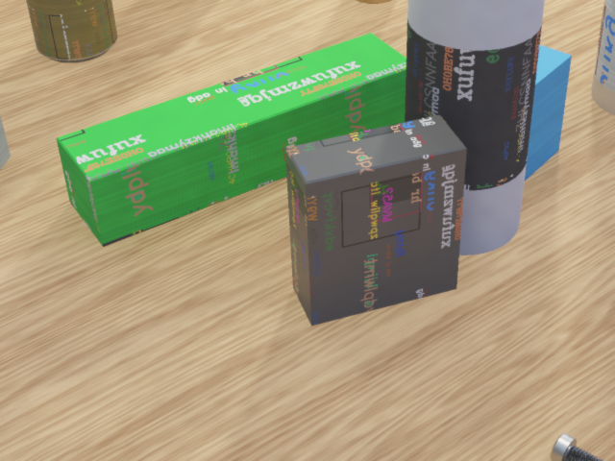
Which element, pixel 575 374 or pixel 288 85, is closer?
pixel 575 374

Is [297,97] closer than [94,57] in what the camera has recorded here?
Yes

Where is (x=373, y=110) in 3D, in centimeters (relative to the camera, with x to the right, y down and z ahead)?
(3.6, -6.6, 60.2)

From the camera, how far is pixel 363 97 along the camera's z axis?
1.945ft

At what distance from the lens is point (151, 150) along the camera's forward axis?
0.544 meters

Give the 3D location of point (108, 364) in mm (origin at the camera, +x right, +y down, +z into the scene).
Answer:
(-89, 60, 488)

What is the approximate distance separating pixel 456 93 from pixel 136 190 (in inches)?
6.64

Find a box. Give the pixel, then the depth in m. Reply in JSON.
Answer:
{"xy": [375, 217], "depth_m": 0.474}

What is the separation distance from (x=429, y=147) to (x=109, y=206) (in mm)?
169

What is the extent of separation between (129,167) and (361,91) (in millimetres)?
137

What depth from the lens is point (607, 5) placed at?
60.7 centimetres

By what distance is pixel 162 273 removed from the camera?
1.758ft

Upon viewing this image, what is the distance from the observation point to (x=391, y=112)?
0.611 m

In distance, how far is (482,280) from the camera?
0.524 meters

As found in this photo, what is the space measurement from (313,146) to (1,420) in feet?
0.583

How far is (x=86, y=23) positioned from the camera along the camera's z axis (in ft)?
2.238

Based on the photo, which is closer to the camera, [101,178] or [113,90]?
[101,178]

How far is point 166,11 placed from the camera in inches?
29.60
